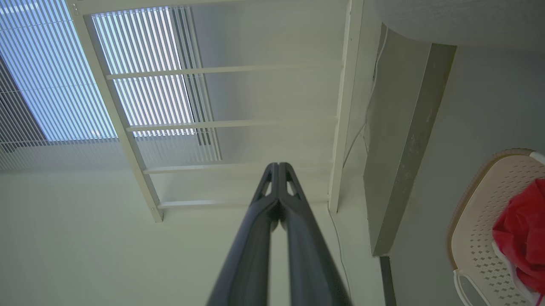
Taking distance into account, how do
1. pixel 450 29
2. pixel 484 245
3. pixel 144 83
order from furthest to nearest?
pixel 144 83
pixel 484 245
pixel 450 29

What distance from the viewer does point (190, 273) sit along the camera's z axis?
36.64 inches

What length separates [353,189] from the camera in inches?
39.80

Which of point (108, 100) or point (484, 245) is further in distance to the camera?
point (108, 100)

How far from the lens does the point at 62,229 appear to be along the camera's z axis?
102.1 cm

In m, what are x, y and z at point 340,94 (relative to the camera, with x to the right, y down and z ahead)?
(0.243, -0.207, 0.737)

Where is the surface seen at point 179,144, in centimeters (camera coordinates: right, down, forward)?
(-46.9, -4.5, 104.7)

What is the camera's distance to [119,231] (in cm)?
100.9

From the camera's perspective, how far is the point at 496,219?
373mm

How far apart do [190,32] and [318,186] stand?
83.7 centimetres

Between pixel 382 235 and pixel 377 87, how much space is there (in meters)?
0.610

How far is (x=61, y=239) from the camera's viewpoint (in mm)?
1004

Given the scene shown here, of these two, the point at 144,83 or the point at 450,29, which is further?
the point at 144,83

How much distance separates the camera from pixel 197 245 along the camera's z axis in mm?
972

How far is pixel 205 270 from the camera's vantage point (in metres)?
0.933

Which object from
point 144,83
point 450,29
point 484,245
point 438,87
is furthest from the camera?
point 144,83

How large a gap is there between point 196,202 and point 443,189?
0.962 m

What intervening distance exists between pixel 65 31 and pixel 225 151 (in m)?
0.867

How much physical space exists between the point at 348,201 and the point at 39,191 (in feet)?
5.411

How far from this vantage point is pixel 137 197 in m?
1.058

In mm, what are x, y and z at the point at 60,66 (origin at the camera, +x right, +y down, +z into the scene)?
(-991, -409, 925)

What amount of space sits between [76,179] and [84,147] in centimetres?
18.3

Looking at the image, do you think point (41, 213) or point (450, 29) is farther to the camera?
point (41, 213)
